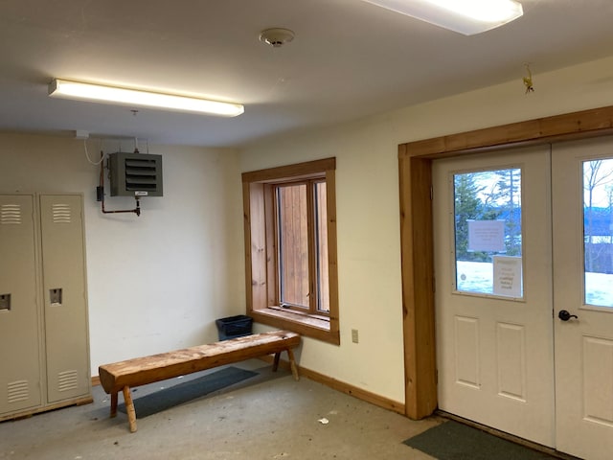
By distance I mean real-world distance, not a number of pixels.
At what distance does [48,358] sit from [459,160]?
3.55 meters

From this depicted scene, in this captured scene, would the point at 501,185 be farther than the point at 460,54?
Yes

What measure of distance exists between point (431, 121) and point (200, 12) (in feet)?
6.43

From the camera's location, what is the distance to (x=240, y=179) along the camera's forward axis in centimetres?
525

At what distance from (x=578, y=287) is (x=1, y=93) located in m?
3.58

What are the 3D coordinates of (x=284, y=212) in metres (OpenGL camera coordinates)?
(-0.24, 0.19, -5.17)

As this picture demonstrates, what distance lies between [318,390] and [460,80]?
9.04ft

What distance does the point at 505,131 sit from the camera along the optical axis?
2.86m

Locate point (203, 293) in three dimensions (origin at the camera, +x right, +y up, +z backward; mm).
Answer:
(-1115, -690, -5125)

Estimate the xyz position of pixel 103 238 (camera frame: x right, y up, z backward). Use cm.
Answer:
(-192, -8, -448)

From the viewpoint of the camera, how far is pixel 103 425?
3535 mm

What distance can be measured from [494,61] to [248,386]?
326cm

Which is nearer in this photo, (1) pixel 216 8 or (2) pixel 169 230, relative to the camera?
(1) pixel 216 8

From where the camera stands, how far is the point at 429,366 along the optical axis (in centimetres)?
353

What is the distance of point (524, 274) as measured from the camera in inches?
119

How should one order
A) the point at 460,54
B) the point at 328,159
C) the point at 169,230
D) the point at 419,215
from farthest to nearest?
the point at 169,230, the point at 328,159, the point at 419,215, the point at 460,54

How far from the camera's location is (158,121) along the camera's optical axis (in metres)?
3.70

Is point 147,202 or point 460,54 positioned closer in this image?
point 460,54

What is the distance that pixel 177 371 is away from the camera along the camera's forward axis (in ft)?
12.2

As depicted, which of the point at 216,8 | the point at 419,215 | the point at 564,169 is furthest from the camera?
the point at 419,215

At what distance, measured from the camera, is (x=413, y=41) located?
7.09ft

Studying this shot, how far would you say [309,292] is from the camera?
4.79 meters

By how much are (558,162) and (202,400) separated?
320 centimetres
